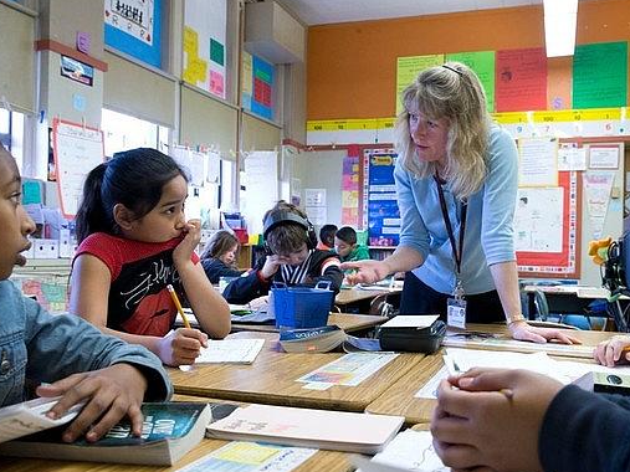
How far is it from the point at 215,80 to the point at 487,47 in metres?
2.69

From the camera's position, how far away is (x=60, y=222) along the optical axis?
3.41 meters

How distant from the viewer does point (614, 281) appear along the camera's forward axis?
133 inches

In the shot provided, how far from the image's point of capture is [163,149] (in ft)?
15.1

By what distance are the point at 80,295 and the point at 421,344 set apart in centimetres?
79

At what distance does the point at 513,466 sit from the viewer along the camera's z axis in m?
0.54

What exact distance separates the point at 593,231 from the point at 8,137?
4864 millimetres

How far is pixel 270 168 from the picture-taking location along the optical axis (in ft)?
19.0

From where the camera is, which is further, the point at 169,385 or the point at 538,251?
the point at 538,251

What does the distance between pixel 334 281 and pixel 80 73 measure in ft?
6.39

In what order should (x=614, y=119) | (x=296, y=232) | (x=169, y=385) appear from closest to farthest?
(x=169, y=385)
(x=296, y=232)
(x=614, y=119)

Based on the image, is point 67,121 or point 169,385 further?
point 67,121

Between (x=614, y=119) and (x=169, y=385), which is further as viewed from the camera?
(x=614, y=119)

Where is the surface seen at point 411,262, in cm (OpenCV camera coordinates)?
(32, 9, 200)

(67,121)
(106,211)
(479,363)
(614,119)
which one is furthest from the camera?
(614,119)

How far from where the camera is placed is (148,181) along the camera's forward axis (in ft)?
5.25

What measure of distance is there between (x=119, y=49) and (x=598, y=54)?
167 inches

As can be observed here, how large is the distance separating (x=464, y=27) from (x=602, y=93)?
147 centimetres

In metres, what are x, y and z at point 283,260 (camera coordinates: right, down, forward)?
(-0.15, 0.12, 2.97)

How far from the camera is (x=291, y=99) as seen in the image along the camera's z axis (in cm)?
637

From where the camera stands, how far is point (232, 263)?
457 centimetres

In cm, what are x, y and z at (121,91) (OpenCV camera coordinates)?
(-128, -96, 411)

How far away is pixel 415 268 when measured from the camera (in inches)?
80.4
